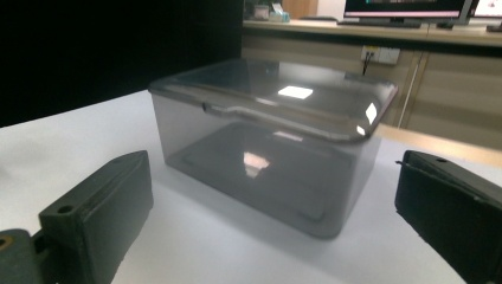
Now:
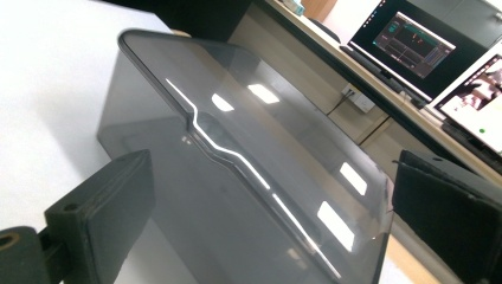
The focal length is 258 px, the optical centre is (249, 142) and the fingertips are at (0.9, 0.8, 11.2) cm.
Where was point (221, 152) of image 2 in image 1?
[230, 111]
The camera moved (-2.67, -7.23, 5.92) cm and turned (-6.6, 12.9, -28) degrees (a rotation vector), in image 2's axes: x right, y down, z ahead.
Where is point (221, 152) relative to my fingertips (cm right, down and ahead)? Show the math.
Same point in image 1: (230, 111)
Lens distortion: small
With the camera's turn undone = (230, 111) rotated by (6.6, -12.9, 28) degrees = (196, 60)
Shift in y = 60 - 152 = -92 px
Pixels from centre = 60 - 142 = -82 px
Depth = (focal length * move down - pixels from centre * move ahead) / shift = (258 * (-7.23) - (-82) * 5.92) / (-92) = (-1865.34 - (-485.44)) / (-92) = -1379.9 / (-92) = 15.0 cm
Right of the camera = (x - centre x) * depth / focal length = (221 - 249) * 15.0 / 258 = -1.6 cm
Down from the camera = (y - centre y) * depth / focal length = (152 - 142) * 15.0 / 258 = 0.6 cm
Offset = (right, down, depth) - fingertips = (-1.6, 0.6, 15.0) - (0.9, 0.8, 11.2) = (-2.5, -0.2, 3.8) cm
Between the fingers? no
